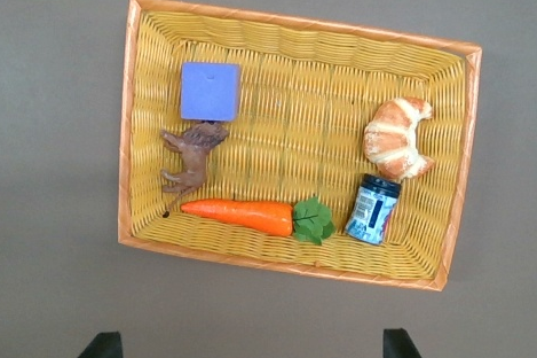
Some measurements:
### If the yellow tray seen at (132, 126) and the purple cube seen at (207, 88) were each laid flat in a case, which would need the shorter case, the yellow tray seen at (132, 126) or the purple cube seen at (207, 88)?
the purple cube

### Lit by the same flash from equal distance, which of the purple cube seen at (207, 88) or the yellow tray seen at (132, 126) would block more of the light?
the yellow tray

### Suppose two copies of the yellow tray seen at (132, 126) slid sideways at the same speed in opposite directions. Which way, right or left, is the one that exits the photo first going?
left

